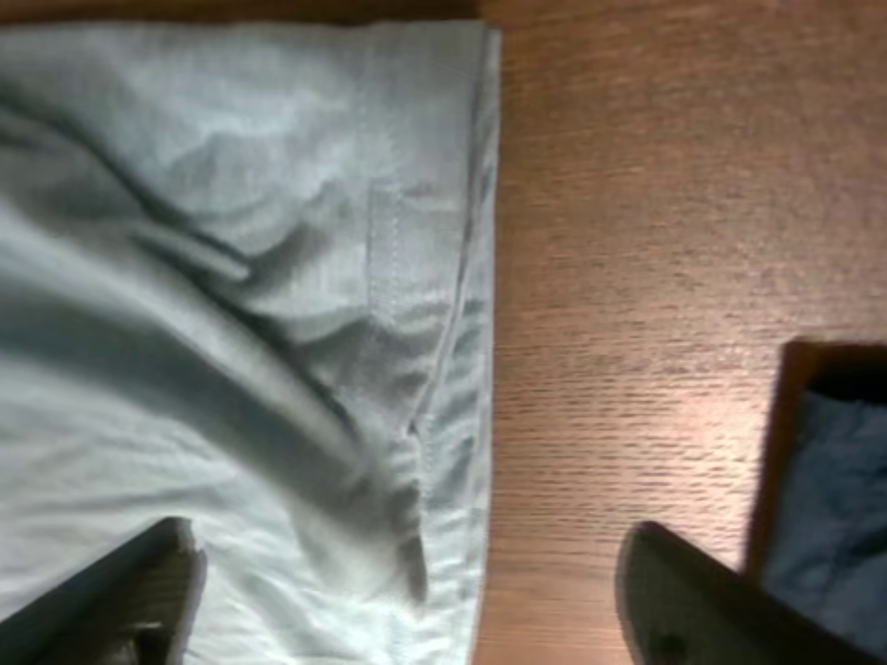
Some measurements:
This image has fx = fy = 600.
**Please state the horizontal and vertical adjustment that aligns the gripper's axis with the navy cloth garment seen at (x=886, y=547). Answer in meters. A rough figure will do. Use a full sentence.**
The sideways and vertical offset from the gripper's axis to the navy cloth garment seen at (x=886, y=547) is 0.13 meters to the right and 0.05 meters down.

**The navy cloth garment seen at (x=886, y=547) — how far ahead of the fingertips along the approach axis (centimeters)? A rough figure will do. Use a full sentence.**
The navy cloth garment seen at (x=886, y=547) lies ahead of the gripper tips, along the gripper axis, by 5 centimeters.

